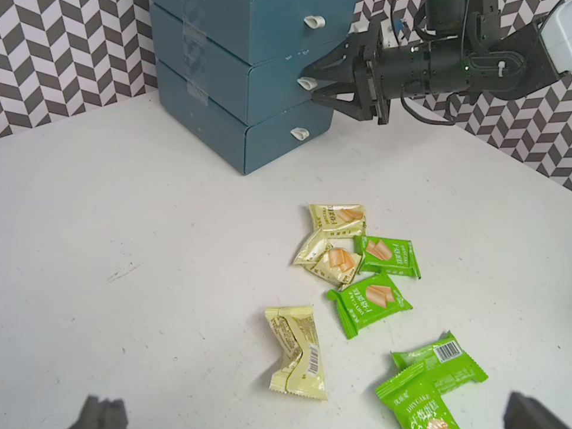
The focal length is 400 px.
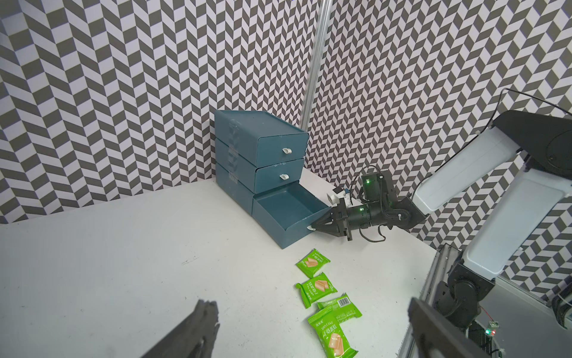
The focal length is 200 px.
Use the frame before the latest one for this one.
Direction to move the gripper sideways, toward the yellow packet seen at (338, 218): right.
